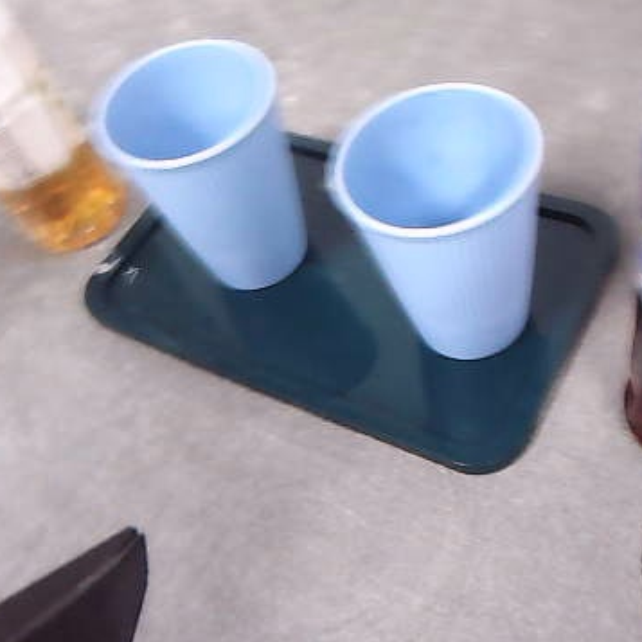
the tray @ column 321, row 340 side relative to gripper (left/right)	left
sideways and up-down fingertip shift to the blue cup @ column 189, row 117	0.103 m left, 0.036 m up
forward reach from the jaw tips to the blue cup @ column 189, row 117	0.322 m
the tray @ column 321, row 340 distance from viewpoint	0.415 m
